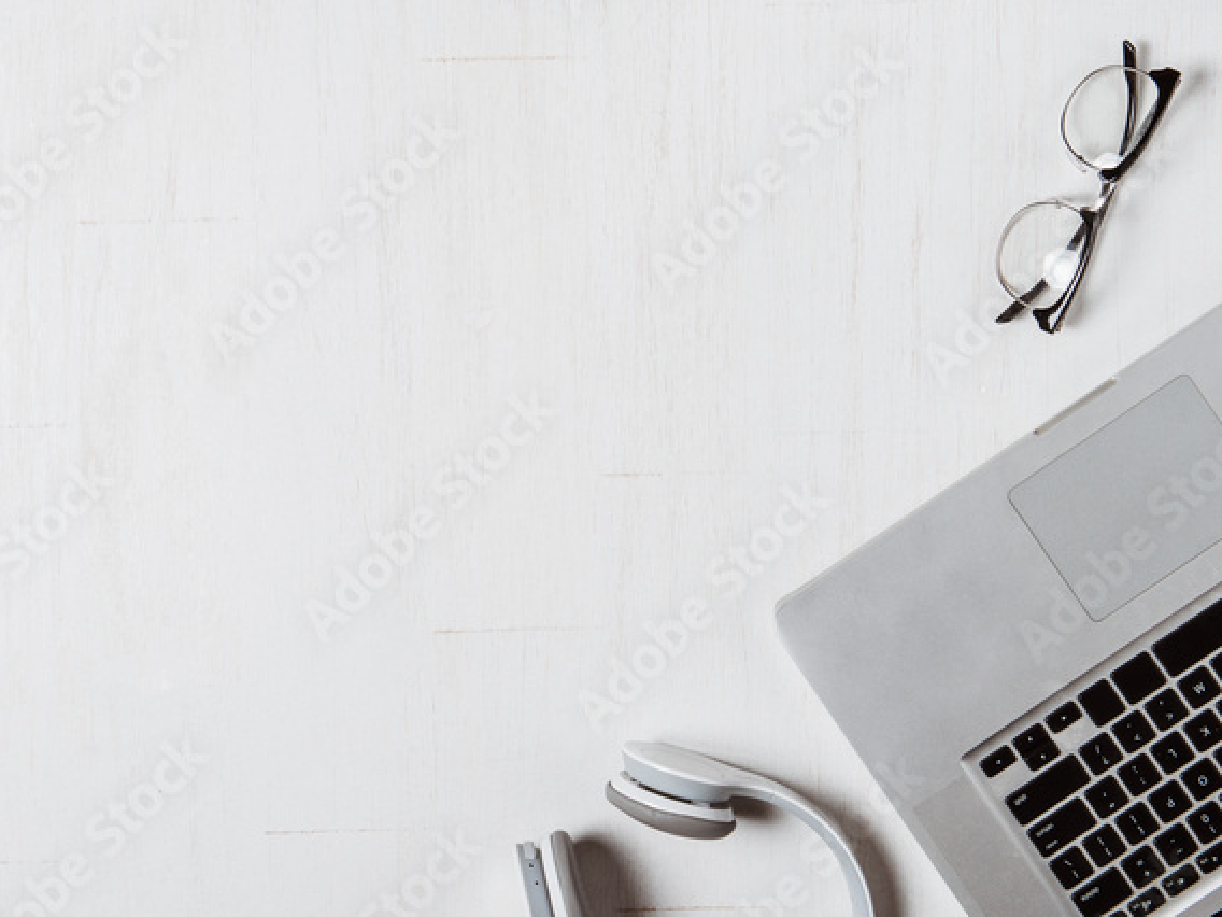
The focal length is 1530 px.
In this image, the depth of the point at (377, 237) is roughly 74 cm.
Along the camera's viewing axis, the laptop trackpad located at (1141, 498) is 71 cm out.
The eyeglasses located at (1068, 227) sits 73 cm from the camera.
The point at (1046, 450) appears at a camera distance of 72 cm.
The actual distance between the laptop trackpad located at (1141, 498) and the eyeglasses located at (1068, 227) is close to 13 cm.
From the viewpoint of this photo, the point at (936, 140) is 73 cm away.
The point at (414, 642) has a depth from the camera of 74 cm.
